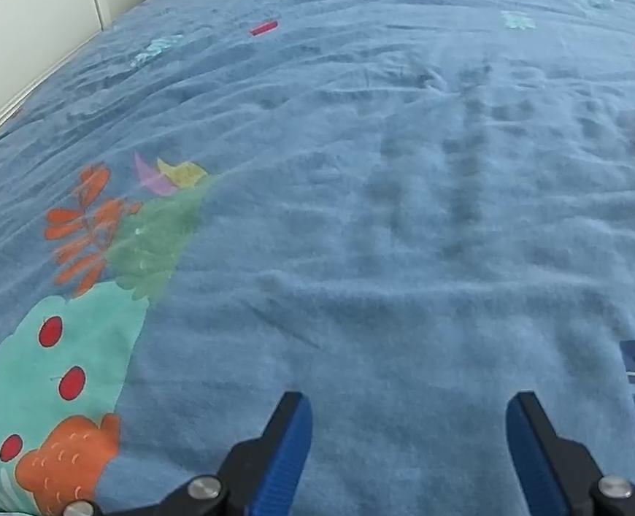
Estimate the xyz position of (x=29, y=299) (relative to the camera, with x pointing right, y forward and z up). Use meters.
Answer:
(-0.231, 0.300, -0.028)

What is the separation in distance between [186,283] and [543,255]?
216mm

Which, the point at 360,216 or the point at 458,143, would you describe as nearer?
the point at 360,216

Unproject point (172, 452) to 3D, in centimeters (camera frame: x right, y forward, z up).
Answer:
(-7.6, 20.1, -9.4)

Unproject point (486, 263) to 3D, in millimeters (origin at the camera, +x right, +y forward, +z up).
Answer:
(95, 241, -3)

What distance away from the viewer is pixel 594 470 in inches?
2.63

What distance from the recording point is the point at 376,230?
0.900 ft

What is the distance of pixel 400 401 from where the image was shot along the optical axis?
7.79 inches

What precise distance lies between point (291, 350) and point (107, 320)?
13.0 cm

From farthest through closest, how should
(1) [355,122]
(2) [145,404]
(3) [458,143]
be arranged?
1. (1) [355,122]
2. (3) [458,143]
3. (2) [145,404]

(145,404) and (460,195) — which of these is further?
(460,195)

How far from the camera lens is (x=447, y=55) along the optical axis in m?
0.428

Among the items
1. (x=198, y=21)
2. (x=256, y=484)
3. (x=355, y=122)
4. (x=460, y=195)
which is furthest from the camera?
(x=198, y=21)

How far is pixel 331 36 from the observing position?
0.494m

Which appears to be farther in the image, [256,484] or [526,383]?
[526,383]

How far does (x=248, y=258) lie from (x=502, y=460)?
7.27 inches

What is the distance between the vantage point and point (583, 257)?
23.0 cm

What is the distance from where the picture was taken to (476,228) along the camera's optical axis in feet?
0.854

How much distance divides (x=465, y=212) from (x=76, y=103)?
1.834 ft

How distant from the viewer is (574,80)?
1.233ft

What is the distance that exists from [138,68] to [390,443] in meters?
0.589

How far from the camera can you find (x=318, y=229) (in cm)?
28.3

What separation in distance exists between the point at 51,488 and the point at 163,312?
0.414 feet
